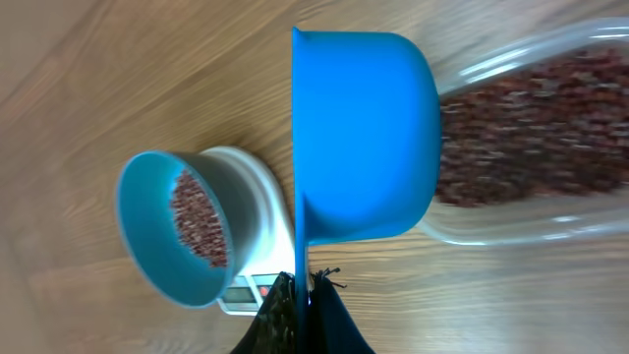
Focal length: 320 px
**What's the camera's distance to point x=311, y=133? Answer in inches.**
roughly 3.5 in

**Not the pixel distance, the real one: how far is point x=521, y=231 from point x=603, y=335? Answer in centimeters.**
roughly 11.4 cm

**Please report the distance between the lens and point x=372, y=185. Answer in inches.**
roughly 3.7 in

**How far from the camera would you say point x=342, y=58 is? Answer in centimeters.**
roughly 9.6 cm

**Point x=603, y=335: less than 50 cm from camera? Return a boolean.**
true

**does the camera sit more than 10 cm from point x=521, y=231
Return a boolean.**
true

